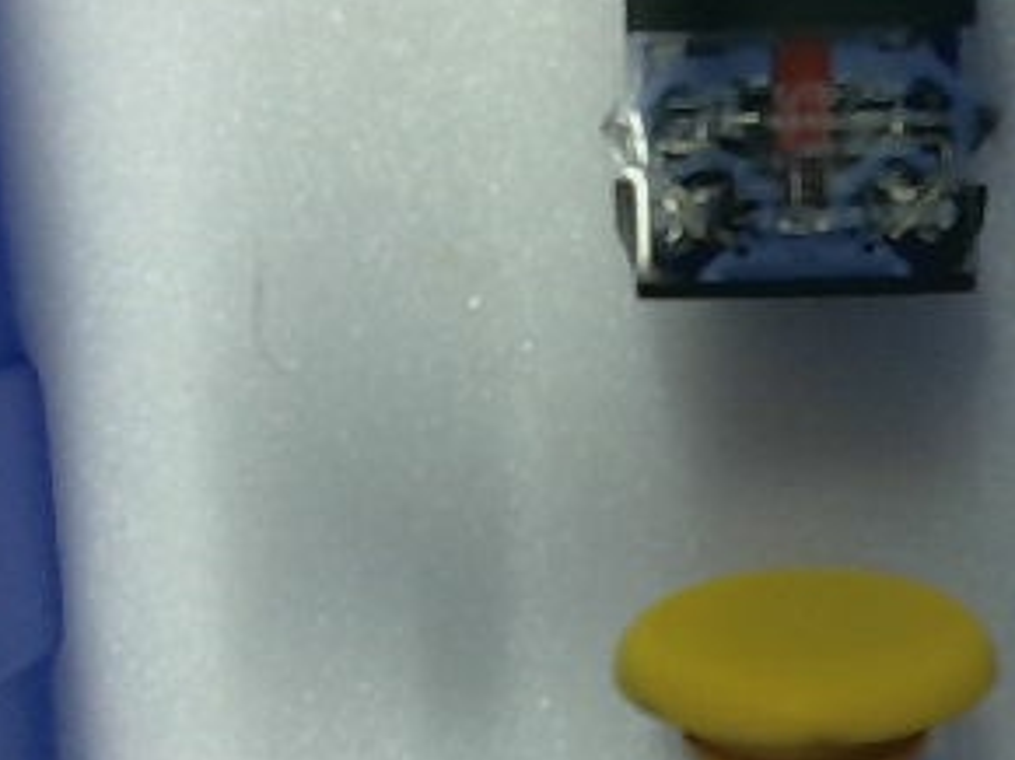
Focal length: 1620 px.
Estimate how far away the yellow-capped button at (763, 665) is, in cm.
16.7
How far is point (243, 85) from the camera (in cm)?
17.8
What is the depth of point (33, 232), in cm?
17.9
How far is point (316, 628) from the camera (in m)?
0.185
